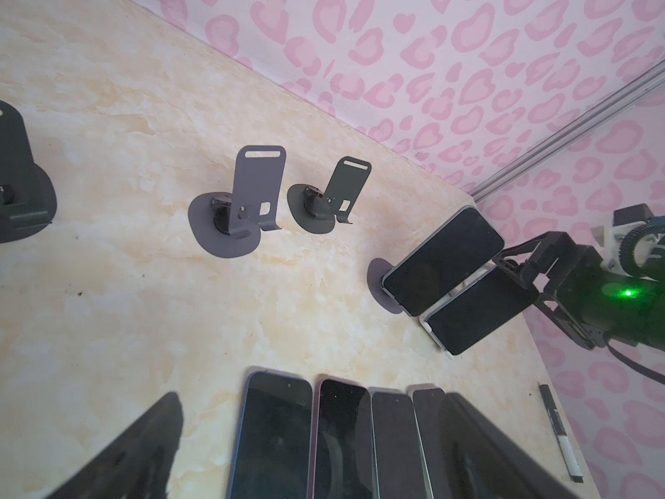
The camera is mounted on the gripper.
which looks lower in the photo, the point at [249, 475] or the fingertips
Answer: the point at [249, 475]
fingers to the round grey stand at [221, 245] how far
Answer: roughly 24.8 cm
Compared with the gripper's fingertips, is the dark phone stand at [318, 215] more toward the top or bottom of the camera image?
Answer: top
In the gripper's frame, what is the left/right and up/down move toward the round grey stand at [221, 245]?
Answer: left: 9.5 cm, then down: 4.9 cm
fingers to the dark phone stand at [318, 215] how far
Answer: roughly 30.5 cm
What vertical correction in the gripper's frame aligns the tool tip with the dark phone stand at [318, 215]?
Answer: down: 4.6 cm
